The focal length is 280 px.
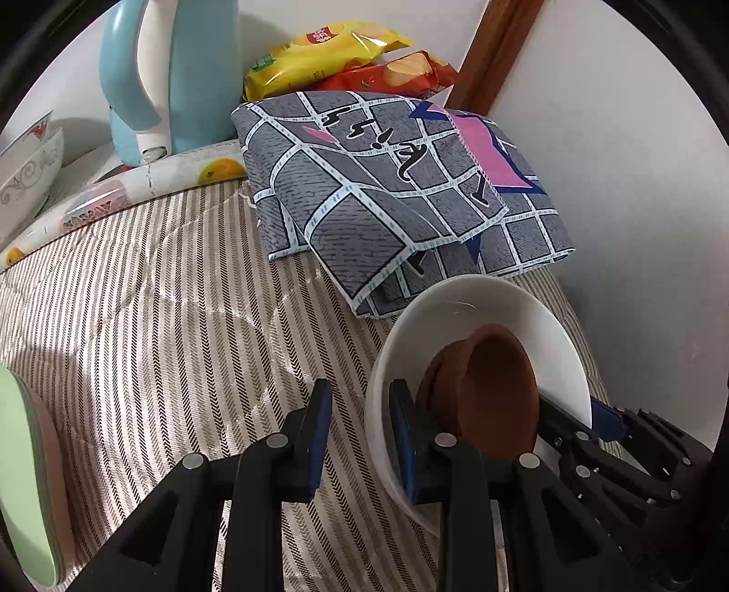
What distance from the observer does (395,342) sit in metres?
0.10

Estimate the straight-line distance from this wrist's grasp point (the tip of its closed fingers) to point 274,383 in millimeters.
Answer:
44

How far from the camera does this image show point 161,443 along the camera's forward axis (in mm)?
105

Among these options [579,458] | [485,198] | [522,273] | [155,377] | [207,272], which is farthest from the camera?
[522,273]

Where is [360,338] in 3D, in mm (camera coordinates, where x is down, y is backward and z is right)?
(12, -158, 0)

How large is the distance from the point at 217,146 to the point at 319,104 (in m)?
0.09

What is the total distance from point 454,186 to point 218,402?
0.21 metres

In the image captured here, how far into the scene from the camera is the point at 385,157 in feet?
0.57

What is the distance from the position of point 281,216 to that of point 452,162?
14.1cm

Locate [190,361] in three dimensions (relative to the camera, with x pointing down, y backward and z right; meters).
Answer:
(0.024, -0.130, -0.091)

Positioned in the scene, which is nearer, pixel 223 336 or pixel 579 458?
pixel 579 458

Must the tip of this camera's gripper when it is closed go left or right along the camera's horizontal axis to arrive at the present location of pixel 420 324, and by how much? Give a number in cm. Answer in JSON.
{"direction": "right", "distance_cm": 2.6}

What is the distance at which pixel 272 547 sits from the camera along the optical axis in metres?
0.04

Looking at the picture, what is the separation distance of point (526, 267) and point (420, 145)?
0.13 meters

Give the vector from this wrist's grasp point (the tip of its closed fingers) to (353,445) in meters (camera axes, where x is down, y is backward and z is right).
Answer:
(0.030, 0.000, -0.003)

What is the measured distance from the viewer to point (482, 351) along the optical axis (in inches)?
4.57

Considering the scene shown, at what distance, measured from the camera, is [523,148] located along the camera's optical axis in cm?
32.0

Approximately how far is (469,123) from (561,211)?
0.687ft

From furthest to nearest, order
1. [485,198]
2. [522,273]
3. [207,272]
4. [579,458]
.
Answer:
[522,273] > [485,198] > [207,272] > [579,458]

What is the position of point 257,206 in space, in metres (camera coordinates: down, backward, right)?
(-0.069, -0.157, -0.064)

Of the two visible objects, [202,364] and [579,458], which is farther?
[202,364]

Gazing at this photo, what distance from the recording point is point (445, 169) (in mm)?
192

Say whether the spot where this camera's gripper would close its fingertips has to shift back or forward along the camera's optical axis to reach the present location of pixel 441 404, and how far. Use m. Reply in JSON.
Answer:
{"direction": "back", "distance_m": 0.033}

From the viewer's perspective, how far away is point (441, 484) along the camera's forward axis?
6.4cm

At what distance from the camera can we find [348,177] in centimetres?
12.4

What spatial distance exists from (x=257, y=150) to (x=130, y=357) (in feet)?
0.47

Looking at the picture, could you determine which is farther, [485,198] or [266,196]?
[485,198]
